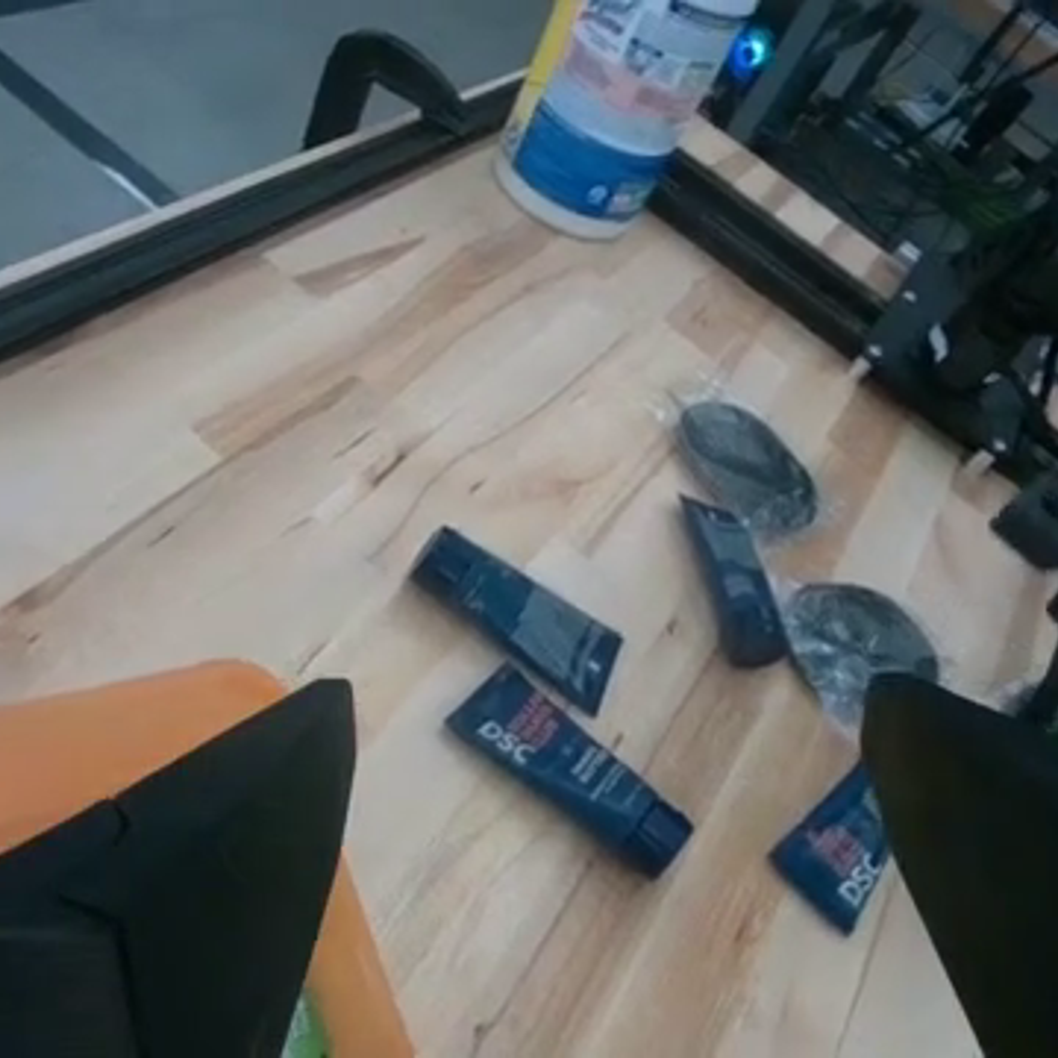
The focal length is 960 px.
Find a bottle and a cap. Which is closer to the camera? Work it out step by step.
Bottle: at (630, 57), depth: about 55.1 cm
Cap: at (650, 847), depth: about 36.8 cm
Compare the depths: 36.8 < 55.1
Closer to the camera: cap
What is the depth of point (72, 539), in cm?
37.4
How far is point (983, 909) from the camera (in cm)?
8.4
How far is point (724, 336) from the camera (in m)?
0.645
